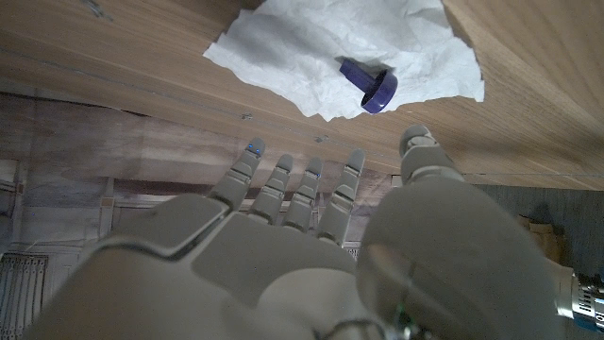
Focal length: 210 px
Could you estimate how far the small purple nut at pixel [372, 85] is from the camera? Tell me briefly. It's roughly 18.7 cm from the lens.
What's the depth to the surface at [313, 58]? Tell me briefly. About 18.5 cm from the camera.
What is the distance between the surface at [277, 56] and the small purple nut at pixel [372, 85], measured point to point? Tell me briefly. Roughly 8.8 cm in a straight line.
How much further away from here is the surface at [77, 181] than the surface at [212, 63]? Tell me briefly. Approximately 29.9 cm.
